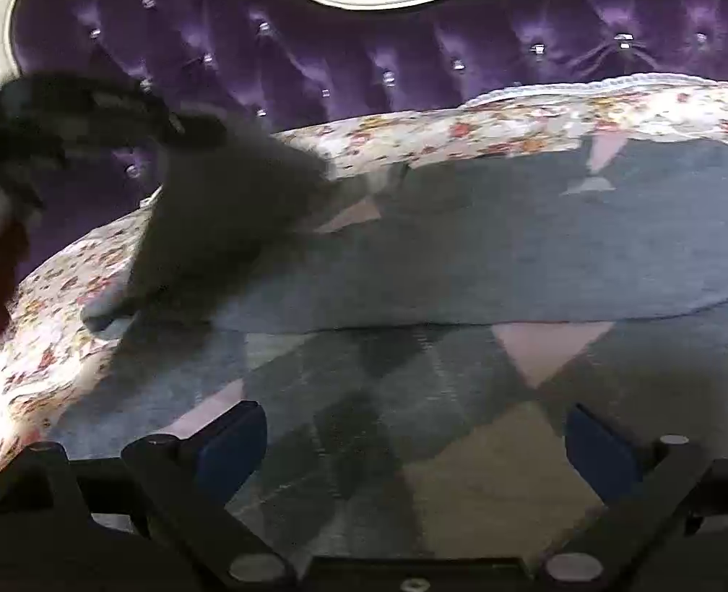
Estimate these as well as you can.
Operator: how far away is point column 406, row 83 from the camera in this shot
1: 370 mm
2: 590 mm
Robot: 2: 590 mm
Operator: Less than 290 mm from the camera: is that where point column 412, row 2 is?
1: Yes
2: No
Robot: 2: No
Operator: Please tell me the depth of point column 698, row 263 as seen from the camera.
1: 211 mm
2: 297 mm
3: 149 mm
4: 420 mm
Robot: 1: 211 mm
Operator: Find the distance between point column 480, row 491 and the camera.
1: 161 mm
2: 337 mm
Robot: 1: 161 mm
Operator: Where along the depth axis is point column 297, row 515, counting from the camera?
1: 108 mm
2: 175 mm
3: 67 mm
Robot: 2: 175 mm
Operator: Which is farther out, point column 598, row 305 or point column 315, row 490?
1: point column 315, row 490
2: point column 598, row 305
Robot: 2: point column 598, row 305
